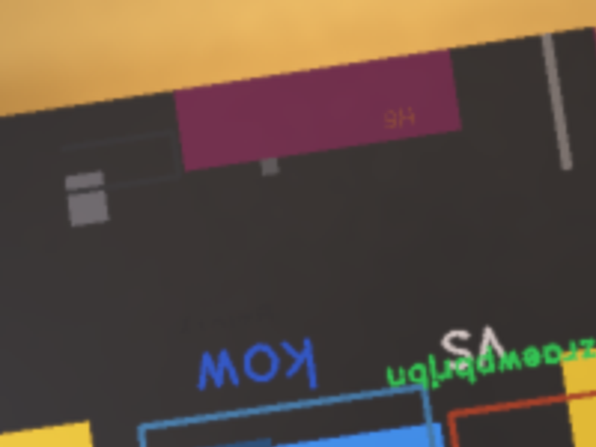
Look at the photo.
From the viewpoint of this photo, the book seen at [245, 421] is 19.7 cm away.
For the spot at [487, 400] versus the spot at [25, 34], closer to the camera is the spot at [487, 400].
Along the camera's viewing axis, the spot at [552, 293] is 19.4 cm out.
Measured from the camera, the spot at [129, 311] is 20.0 cm away.
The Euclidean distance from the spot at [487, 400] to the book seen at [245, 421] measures 4.4 cm.
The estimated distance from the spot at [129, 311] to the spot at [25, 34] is 6.4 cm.
